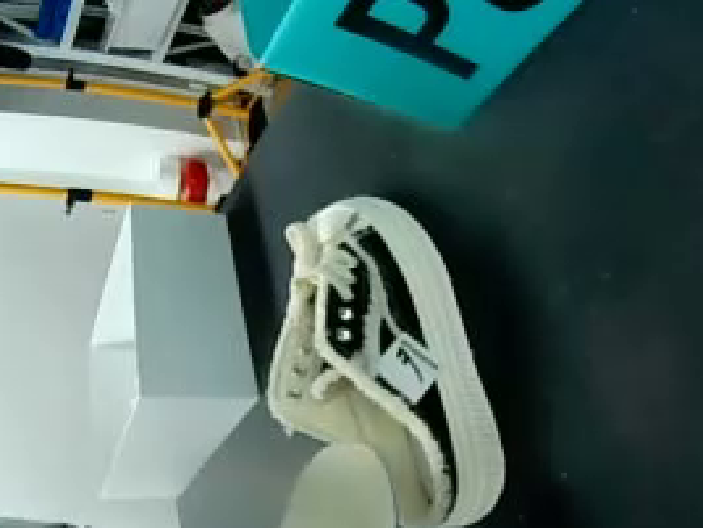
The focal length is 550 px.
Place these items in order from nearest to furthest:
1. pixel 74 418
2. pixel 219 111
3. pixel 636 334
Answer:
pixel 636 334, pixel 74 418, pixel 219 111

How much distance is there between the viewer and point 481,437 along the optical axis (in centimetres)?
31.3

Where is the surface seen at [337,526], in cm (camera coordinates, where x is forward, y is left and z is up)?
(29.1, 0.8, -14.9)

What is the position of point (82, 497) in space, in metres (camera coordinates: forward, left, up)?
(1.464, 0.845, -0.689)

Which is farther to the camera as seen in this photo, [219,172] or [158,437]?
[219,172]

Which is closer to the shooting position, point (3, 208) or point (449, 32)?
point (449, 32)

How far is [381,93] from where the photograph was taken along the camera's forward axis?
0.355 meters

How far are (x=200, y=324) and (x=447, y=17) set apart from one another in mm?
461

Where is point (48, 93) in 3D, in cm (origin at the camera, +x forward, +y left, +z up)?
(202.7, 124.5, 79.0)

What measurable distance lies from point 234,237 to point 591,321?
54.2cm

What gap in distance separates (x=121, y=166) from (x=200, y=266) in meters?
1.914

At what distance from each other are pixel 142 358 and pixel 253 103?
199.4cm

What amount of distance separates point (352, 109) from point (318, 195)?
0.313ft

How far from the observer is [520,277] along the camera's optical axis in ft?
1.078

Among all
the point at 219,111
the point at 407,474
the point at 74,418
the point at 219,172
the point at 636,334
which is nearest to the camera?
the point at 636,334

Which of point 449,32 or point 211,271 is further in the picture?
point 211,271

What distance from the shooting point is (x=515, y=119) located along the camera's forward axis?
0.349m

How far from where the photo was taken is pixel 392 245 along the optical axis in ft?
1.262

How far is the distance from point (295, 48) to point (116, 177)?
2.345m

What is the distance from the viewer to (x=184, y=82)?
241.3 centimetres

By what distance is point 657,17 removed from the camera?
0.862 feet

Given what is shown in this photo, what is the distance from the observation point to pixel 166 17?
2.097m

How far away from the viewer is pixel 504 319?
1.099 feet
